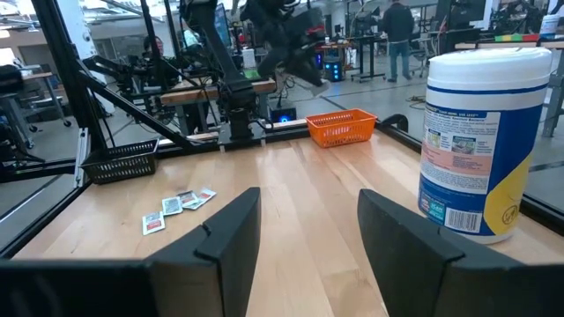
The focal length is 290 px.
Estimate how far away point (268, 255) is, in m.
0.352
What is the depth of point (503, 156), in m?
0.288
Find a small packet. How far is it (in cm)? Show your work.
Position in the image: (153, 220)
Endpoints: (143, 225), (163, 219)
Size in the image = √((163 - 143)² + (225 - 219)²) = 21 px
True size ≈ 3.1 cm
Distance from the camera = focal length · true size / size in the image = 290 · 3.1 / 21 = 42.8 cm
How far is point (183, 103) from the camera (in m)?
1.624
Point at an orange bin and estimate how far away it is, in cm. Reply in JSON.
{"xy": [339, 128], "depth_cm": 66.4}
